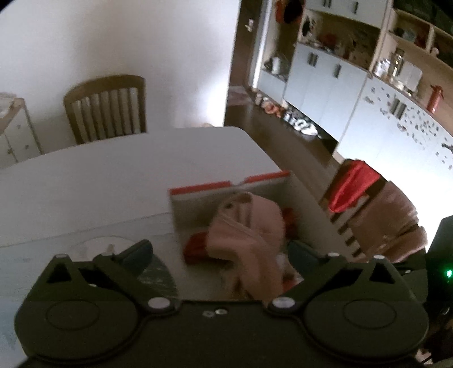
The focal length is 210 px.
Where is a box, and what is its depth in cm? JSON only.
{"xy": [194, 205], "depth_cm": 31.5}
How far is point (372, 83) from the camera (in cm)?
125.8
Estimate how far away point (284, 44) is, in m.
2.205
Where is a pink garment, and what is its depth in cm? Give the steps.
Location: (246, 234)
Opposite edges: (206, 245), (280, 247)
Size in the image = √((280 − 206)² + (247 − 245)²) = 74 px
Physical size ≈ 10.2 cm
Depth = focal length × physical size / size in the image = 210 × 10.2 / 74 = 28.9 cm
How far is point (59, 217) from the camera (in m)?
0.334
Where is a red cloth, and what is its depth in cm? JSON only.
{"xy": [359, 177], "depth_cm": 55.0}
